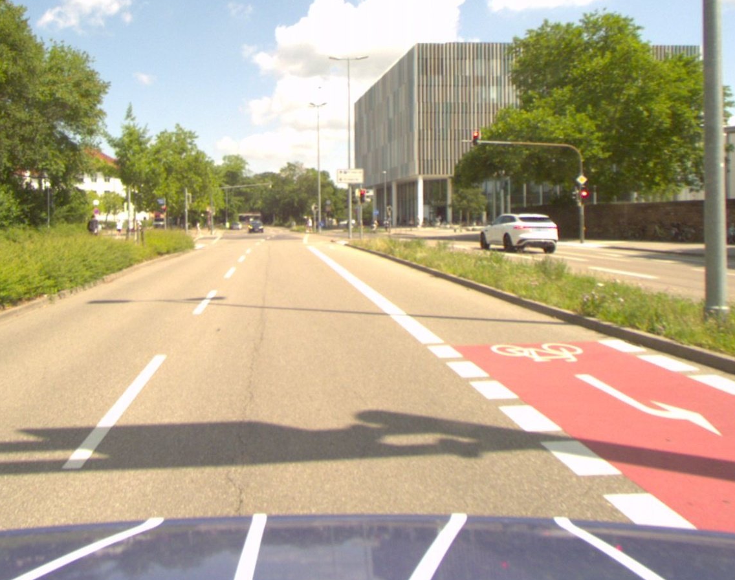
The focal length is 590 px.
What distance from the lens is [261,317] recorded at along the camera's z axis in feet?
32.3

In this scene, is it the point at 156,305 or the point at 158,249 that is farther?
the point at 158,249

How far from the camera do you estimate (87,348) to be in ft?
24.3

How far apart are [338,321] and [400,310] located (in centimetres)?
153

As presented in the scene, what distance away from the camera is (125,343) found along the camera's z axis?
7.64 meters

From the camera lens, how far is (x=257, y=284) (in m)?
14.4

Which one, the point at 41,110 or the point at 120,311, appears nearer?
the point at 120,311

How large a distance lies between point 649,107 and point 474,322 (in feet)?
114

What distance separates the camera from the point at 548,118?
39.0 m

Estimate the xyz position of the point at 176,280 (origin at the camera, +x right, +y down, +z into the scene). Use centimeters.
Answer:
(-527, -23, 1535)

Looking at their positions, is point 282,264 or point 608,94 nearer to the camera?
point 282,264

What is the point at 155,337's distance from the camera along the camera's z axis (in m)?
8.04

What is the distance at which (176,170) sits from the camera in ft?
202

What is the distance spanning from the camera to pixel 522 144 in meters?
36.4

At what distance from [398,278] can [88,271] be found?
25.0 feet

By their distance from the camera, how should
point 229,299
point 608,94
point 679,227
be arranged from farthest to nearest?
1. point 608,94
2. point 679,227
3. point 229,299

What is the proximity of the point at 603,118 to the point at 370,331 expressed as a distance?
35.4m

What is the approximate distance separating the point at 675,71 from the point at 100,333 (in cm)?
4489

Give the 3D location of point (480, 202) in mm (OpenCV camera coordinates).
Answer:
(12899, -11029, 75326)

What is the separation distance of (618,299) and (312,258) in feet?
47.7

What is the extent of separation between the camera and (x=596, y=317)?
8.26m

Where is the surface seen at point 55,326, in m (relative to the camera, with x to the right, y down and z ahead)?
(-5.04, 0.62, 8.82)

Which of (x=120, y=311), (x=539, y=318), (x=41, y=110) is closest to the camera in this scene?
(x=539, y=318)
